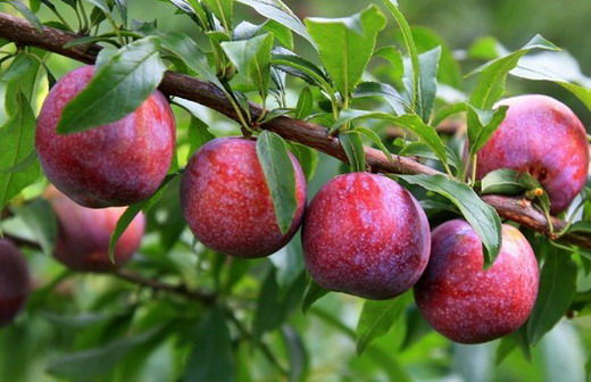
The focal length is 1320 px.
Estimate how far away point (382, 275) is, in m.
0.53
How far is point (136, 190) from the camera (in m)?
0.51
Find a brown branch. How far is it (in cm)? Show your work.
Location: (165, 287)
Endpoints: (113, 272), (215, 300)
Apparent span = √((215 - 113)² + (300 - 272)²) = 106 px
True span ≈ 6.7 cm
Distance from the camera = focal length · true span / apparent span = 1320 · 6.7 / 106 = 83.4 cm
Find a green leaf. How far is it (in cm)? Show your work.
Location: (401, 122)
Endpoints: (341, 111), (442, 141)
Apparent span = √((442 - 341)² + (141 - 111)²) = 105 px
True span ≈ 4.4 cm
Distance from the camera = focal length · true span / apparent span = 1320 · 4.4 / 105 = 55.3 cm
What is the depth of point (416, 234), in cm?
53.7
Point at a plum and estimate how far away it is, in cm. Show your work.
Location: (106, 149)
Endpoints: (36, 134), (169, 163)
Apparent span = √((169 - 36)² + (163 - 134)²) = 136 px
True span ≈ 5.2 cm
Distance from the camera = focal length · true span / apparent span = 1320 · 5.2 / 136 = 50.5 cm
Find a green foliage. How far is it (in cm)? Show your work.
Location: (115, 88)
Endpoints: (60, 132), (157, 51)
Apparent span = √((157 - 60)² + (132 - 51)²) = 126 px
True span ≈ 4.6 cm
Distance from the camera = focal length · true span / apparent span = 1320 · 4.6 / 126 = 48.2 cm
